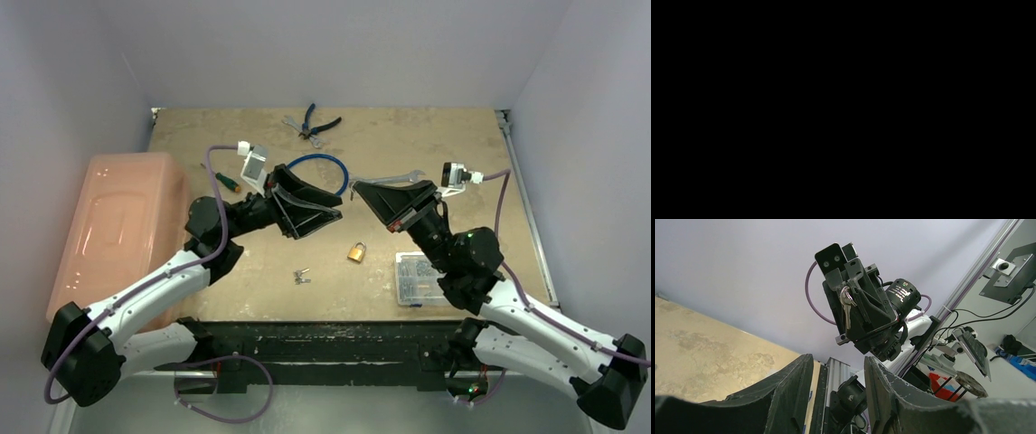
What distance is the key @ (847, 308) from the camera at?
A: 26.4 cm B: 16.9 cm
B
What distance is the surface at (928, 279) from the camera at?
A: 70.6 cm B: 105.2 cm C: 47.4 cm
A
What distance is the surface at (684, 291) from the camera at?
A: 70.6 cm B: 104.4 cm
A
What distance is the surface at (940, 422) from the camera at?
A: 3.9 cm B: 1.8 cm C: 8.3 cm D: 17.7 cm
A
What distance is the surface at (819, 402) from the camera at?
A: 110.0 cm B: 18.8 cm C: 33.9 cm D: 61.1 cm
D
What distance is the surface at (826, 397) from the camera at?
A: 29.9 cm B: 138.3 cm C: 64.3 cm
C
